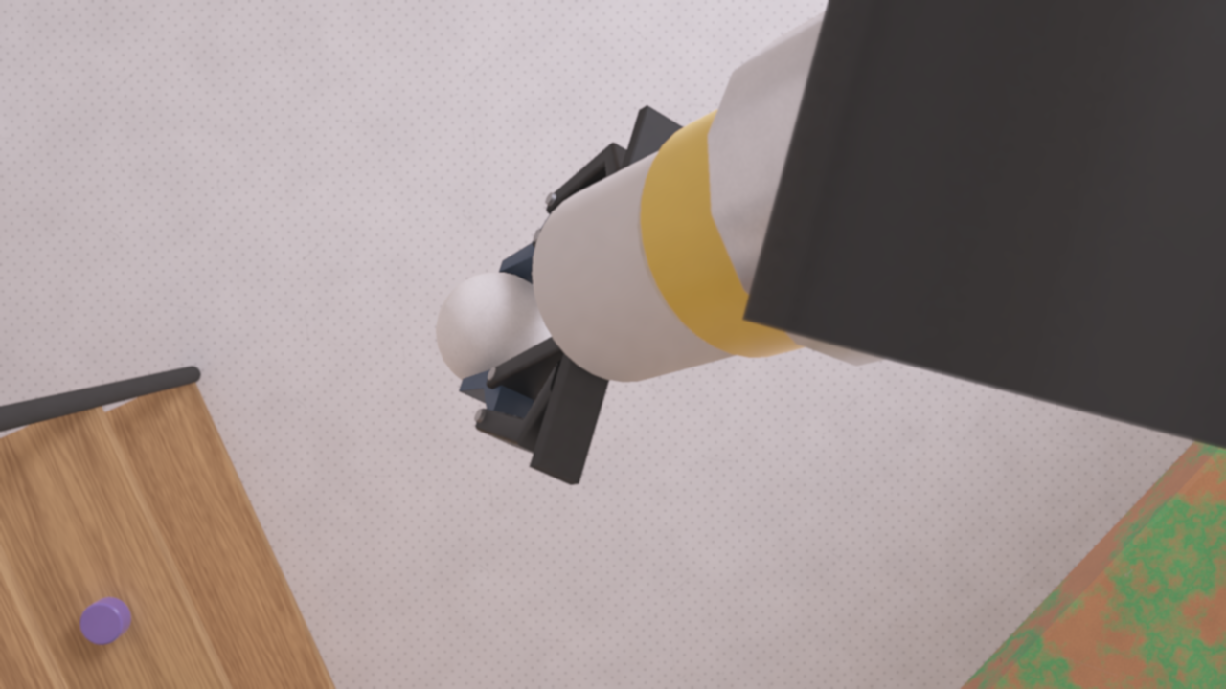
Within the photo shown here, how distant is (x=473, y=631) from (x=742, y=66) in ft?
3.822

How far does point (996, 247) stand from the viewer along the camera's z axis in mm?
221

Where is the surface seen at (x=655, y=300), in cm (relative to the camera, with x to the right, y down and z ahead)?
(1.1, -1.2, 35.0)

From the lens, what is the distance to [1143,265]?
0.710 feet

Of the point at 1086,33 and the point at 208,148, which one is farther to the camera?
the point at 208,148

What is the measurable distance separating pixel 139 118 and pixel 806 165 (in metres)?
1.253

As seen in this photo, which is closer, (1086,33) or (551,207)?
(1086,33)

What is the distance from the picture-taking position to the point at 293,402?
139.0cm

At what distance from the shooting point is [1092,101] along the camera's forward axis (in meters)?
0.216

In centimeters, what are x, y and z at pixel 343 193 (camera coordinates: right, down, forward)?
(-27.9, -15.6, 137.9)

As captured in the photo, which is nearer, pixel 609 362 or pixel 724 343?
pixel 724 343

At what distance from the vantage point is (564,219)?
0.388m

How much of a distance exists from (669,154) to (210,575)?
1.166 meters

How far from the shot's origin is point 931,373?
138.7 cm

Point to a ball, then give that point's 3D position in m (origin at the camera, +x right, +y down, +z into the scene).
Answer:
(488, 322), at (-0.043, -0.007, 0.459)

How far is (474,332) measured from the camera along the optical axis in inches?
18.11

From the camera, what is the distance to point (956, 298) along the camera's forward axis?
22.3 cm

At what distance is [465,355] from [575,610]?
977mm
